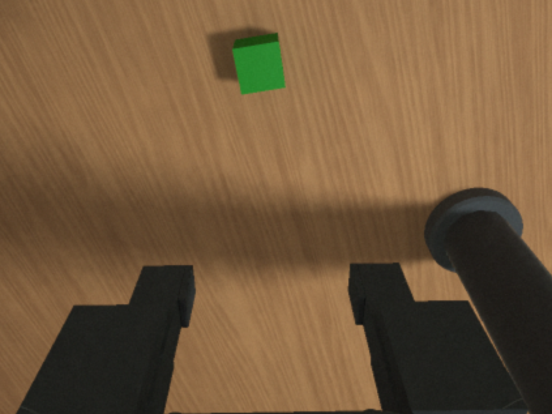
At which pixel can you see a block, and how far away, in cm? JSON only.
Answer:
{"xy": [259, 63], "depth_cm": 36.4}

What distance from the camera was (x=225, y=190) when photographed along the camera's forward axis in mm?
456

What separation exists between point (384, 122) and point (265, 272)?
19.5cm

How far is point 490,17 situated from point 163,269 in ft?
1.17

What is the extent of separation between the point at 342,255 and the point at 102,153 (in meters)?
0.25

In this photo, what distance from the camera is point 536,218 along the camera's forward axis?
47.8 cm

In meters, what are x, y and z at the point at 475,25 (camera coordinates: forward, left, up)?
(0.387, -0.159, 0.144)

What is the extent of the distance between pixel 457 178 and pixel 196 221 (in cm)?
25.2

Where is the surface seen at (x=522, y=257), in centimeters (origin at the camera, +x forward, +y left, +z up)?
(38.2, -19.6, -4.0)

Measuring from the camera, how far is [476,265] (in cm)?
39.9

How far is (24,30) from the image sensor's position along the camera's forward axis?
38.3cm

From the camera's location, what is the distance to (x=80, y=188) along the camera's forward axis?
453 millimetres

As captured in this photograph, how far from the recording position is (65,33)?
38.4cm

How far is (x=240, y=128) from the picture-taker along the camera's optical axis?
426mm

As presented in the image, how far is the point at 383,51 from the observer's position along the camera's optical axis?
1.297ft
